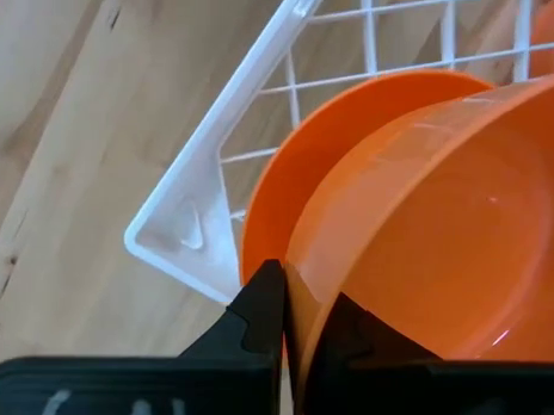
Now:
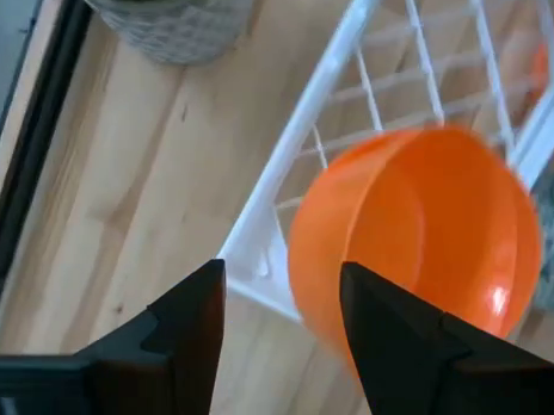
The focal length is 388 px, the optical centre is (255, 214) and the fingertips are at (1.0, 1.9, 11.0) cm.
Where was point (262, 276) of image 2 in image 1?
[192, 248]
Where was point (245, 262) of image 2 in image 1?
[171, 228]
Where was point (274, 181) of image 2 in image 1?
[223, 125]
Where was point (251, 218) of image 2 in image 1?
[184, 172]
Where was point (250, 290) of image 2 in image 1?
[171, 266]
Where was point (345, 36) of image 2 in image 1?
out of view
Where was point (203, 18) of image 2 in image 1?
out of view
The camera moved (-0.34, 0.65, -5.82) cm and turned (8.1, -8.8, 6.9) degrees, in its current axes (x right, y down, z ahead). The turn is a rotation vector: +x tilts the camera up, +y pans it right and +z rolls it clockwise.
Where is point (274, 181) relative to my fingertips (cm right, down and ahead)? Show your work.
In image 1: (223, 125)
Lens distortion: small
With the camera's turn undone = (223, 125) rotated by (-8.1, 8.8, -6.9) degrees = (276, 182)
Disparity in x = 276 - 274 = 2 px, too small to triangulate
Estimated depth ≈ 22.1 cm
Right of the camera = (x - centre x) × depth / focal length = (274 - 255) × 22.1 / 388 = 1.1 cm
Down from the camera = (y - centre y) × depth / focal length = (181 - 214) × 22.1 / 388 = -1.9 cm
Offset = (right, down, depth) - fingertips = (1.1, -1.9, 22.1) - (1.0, 1.9, 11.0) = (0.1, -3.8, 11.1) cm
If I closed now, would that point be between the fingertips? no
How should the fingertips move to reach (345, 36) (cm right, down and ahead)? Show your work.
In image 1: out of view, so can't triangulate
Estimated depth ≈ 22.4 cm
Right of the camera ≈ 5.3 cm
Down from the camera ≈ -10.4 cm
Offset = (right, down, depth) - fingertips = (5.3, -10.4, 22.4) - (1.0, 1.9, 11.0) = (4.3, -12.3, 11.4) cm
If I closed now, would that point be between the fingertips? no
